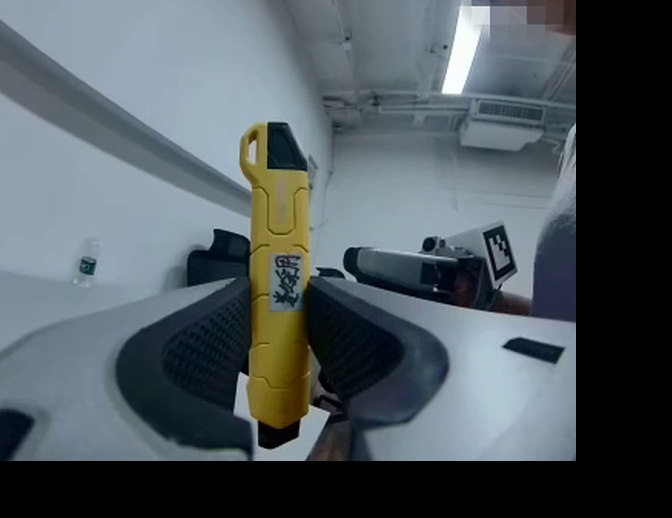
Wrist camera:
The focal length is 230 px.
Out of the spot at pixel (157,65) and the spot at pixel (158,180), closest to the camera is the spot at pixel (157,65).
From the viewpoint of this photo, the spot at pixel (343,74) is 217.3cm away.
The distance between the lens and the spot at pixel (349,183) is 320.8cm.
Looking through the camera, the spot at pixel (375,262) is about 21.3cm away.
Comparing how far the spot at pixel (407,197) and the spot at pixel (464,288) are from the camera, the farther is the spot at pixel (407,197).
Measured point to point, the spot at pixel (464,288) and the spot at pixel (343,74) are 269.5cm apart.
